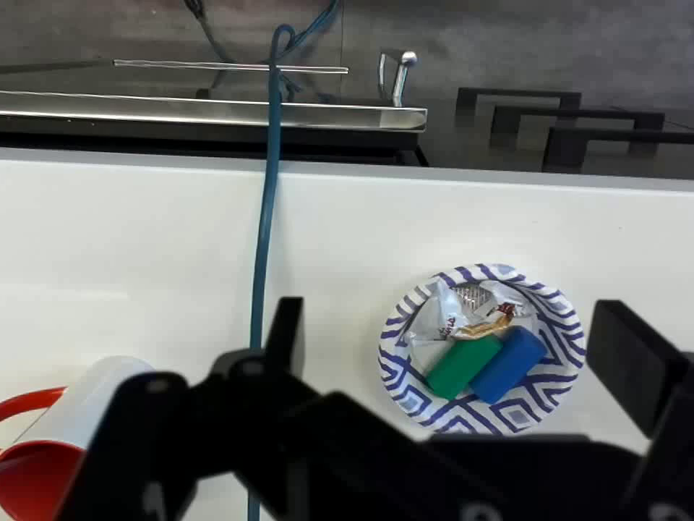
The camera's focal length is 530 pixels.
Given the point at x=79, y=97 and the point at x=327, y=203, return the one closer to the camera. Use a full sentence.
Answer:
Between the point at x=79, y=97 and the point at x=327, y=203, the one closer to the camera is the point at x=327, y=203.
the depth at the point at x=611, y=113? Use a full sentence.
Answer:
The range from the camera to the point at x=611, y=113 is 67.9cm.
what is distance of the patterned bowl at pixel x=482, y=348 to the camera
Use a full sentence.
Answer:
In camera coordinates, the patterned bowl at pixel x=482, y=348 has a depth of 40.2cm.
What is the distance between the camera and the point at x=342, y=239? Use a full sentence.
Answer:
The camera sees the point at x=342, y=239 at a depth of 40.1cm.
